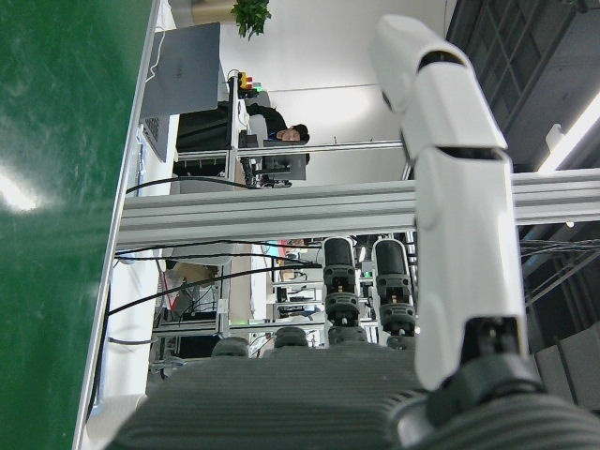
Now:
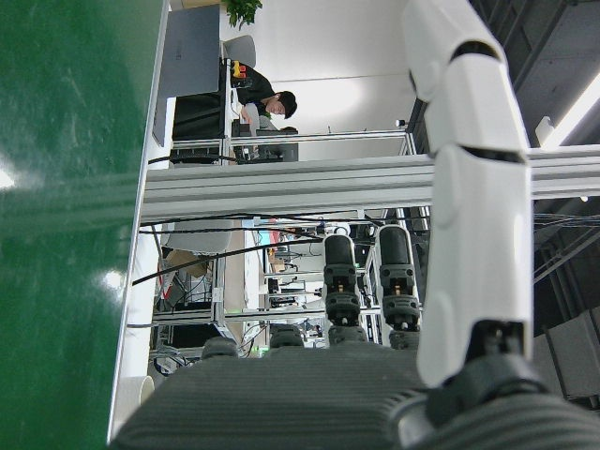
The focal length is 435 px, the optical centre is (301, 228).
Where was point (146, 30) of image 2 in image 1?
[124, 67]
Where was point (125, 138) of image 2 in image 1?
[96, 179]
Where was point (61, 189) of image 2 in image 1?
[16, 244]
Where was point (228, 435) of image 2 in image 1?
on the gripper
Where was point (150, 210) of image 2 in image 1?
[135, 238]
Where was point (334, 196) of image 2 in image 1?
[317, 223]
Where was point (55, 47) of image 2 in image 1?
[11, 105]
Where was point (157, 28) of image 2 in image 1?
[137, 63]
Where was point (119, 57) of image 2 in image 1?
[90, 101]
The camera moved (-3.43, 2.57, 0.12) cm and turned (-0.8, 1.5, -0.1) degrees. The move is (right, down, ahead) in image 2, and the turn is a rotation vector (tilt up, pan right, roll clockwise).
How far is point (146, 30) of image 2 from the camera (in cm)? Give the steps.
Same point in image 1: (124, 67)
Lens distortion: small
Without the rotation = (124, 67) rotated by (0.8, -1.5, 0.1) degrees = (110, 58)
Disparity in x = 110 − 146 = -36 px
Pixels from centre = 110 − 301 = -191 px
Depth = (focal length × move right − pixels from centre × move ahead) / disparity = (435 × (-3.43) − (-191) × 0.12) / (-36) = (-1492.05 − (-22.92)) / (-36) = -1469.13 / (-36) = 40.8 cm
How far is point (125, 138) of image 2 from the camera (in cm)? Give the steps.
Same point in image 1: (96, 179)
Lens distortion: small
Without the rotation = (96, 179) rotated by (0.8, -1.5, 0.1) degrees = (82, 172)
Disparity in x = 82 − 125 = -43 px
Pixels from centre = 82 − 301 = -219 px
Depth = (focal length × move right − pixels from centre × move ahead) / disparity = (435 × (-3.43) − (-219) × 0.12) / (-43) = (-1492.05 − (-26.28)) / (-43) = -1465.77 / (-43) = 34.1 cm
